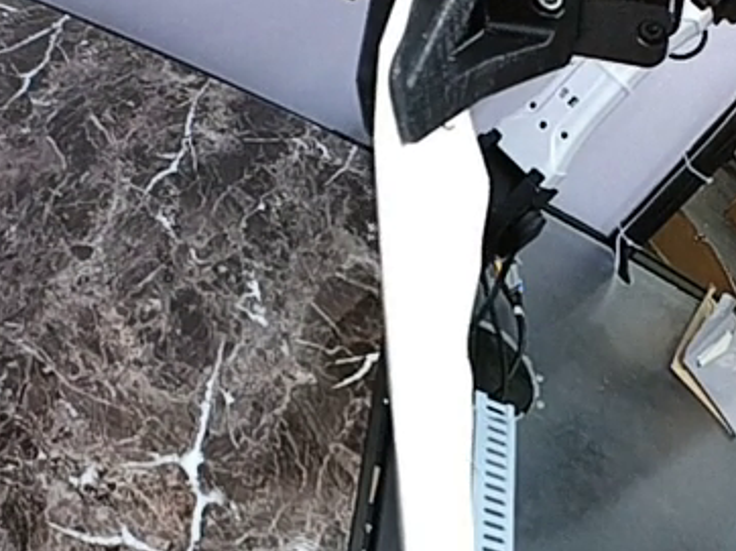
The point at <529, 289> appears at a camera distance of 700 millimeters.
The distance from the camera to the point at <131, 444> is 404 millimeters.
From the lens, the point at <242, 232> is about 571 millimeters away.
